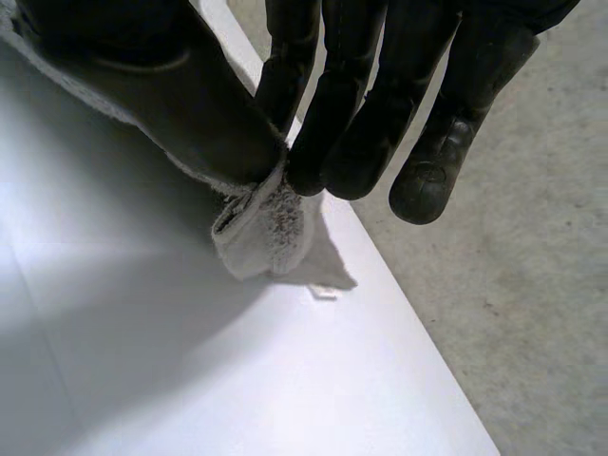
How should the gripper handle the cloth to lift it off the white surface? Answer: Pinch a fold of the cloth firmly between the thumb and fingers, then lift it straight up so it doesn't slip.
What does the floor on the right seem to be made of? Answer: It looks like concrete, with a speckled grey surface.
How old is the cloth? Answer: The photo can't show how old the cloth is.
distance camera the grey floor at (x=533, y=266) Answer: 55.0 cm.
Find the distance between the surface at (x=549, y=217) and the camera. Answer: 53.7 cm.
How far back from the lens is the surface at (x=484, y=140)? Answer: 56.9 cm.
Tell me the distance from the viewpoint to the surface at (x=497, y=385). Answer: 58.2 cm.
